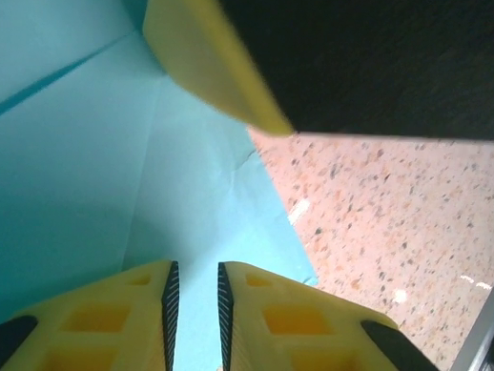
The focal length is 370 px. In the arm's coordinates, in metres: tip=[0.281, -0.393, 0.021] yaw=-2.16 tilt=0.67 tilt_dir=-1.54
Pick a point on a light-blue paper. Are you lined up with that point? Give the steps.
Light-blue paper: at (44, 177)
Going straight down, the gripper lands at: (182, 266)
Error right in the image: about -0.033 m
Error up in the image: about 0.028 m
Image right, in the arm's axes = (cos(yaw), sin(yaw)) = (cos(-2.16), sin(-2.16)) = (-0.556, -0.831)
Image up, in the arm's axes = (-sin(yaw), cos(yaw)) = (0.831, -0.556)
Move = error right * image right + error up * image up = -0.033 * (-0.556, -0.831) + 0.028 * (0.831, -0.556) = (0.042, 0.012) m
Target = tip + move = (0.281, -0.393) + (0.042, 0.012) = (0.323, -0.381) m
Length of the move = sqrt(0.042^2 + 0.012^2) = 0.044 m
Lined up (within 0.02 m)? 0.044 >= 0.02, so no
